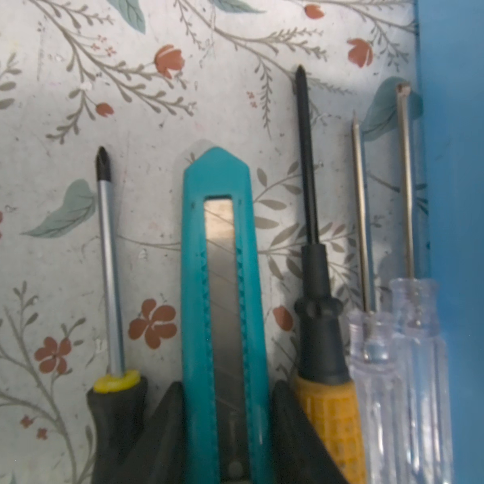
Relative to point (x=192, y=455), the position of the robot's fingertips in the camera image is higher.
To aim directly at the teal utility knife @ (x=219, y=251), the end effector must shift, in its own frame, up.
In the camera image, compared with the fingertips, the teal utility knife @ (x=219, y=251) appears higher.
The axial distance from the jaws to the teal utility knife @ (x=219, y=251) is 21 millimetres.
